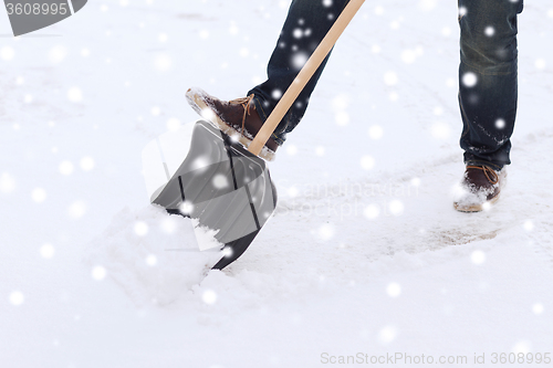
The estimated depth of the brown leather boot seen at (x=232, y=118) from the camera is 1.75 m.
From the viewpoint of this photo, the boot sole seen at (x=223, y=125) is 1.74 m away.
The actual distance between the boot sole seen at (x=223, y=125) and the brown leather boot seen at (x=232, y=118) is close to 0.03 m.
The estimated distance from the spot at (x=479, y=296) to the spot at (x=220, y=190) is 0.64 m.
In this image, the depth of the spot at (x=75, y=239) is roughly 1.70 m.
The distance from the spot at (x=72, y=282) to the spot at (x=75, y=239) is 0.20 m.
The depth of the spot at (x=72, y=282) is 1.53 m.
